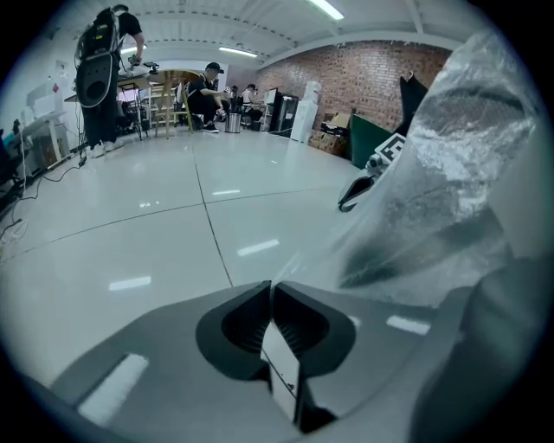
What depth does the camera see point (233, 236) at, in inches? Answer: 9.5 inches
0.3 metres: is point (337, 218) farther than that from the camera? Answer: yes
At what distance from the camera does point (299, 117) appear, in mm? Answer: 2259 millimetres
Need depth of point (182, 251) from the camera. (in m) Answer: 0.192 metres
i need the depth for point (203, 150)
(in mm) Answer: 697 millimetres
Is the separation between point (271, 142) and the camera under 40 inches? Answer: no
